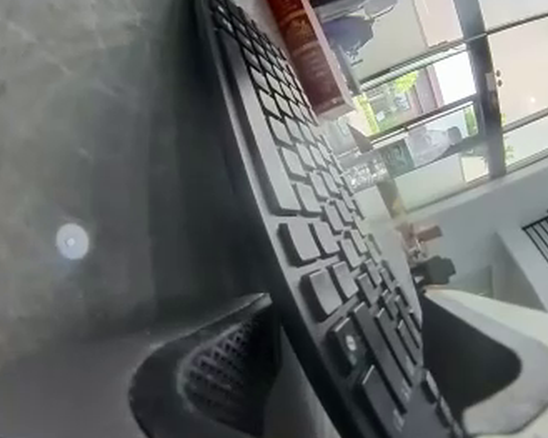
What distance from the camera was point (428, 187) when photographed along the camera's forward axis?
11.863 ft

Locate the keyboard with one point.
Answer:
[302,207]

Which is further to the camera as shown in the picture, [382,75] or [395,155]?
[382,75]

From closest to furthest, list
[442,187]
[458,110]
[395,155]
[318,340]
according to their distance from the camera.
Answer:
[318,340] → [395,155] → [458,110] → [442,187]

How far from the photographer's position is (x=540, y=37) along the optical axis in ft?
5.404

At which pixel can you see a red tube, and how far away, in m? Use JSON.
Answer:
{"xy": [302, 40], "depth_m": 0.325}

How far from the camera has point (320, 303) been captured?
0.237 ft

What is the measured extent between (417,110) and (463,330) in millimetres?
3911

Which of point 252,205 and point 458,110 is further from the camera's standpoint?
point 458,110

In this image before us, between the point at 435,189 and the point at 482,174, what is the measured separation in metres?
0.910

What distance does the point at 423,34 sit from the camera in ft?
7.686

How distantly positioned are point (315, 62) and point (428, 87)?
3.580 m

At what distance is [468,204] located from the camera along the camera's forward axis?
10.753 feet

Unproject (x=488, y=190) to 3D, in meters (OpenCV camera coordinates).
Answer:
(3.394, -0.331, 3.054)

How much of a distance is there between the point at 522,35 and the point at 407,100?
82.72 inches

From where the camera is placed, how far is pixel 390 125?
10.649ft

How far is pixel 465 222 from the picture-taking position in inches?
136.91

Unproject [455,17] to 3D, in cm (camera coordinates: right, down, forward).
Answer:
(227.7, -268.7, 206.0)

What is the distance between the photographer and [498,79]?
227.9 cm
